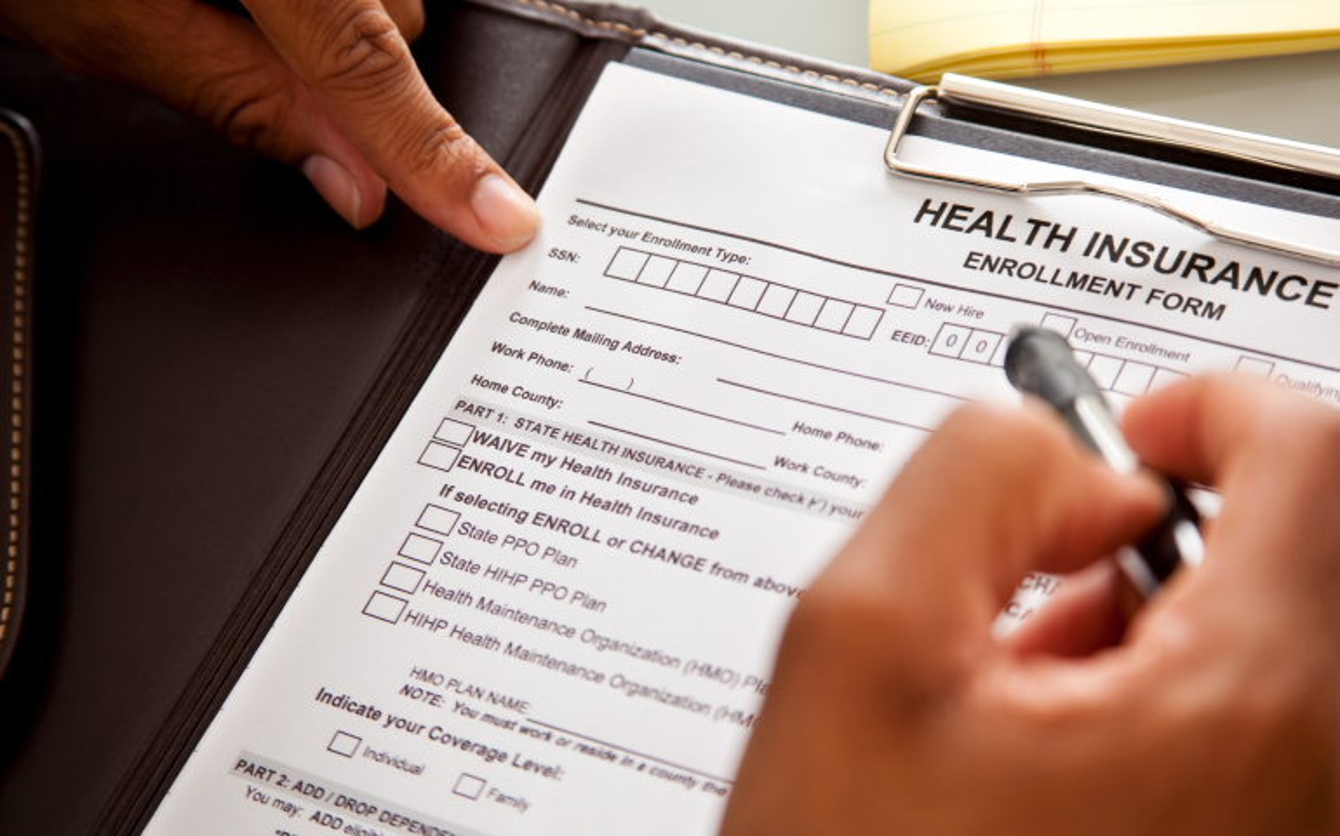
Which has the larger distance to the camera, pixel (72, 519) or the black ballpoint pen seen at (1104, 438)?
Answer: pixel (72, 519)
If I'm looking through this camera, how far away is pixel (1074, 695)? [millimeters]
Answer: 195 mm
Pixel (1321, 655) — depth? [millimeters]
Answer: 195 mm
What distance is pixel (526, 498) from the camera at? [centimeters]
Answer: 32.7 cm
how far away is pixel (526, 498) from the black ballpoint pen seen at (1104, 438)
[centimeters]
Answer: 15.8 cm
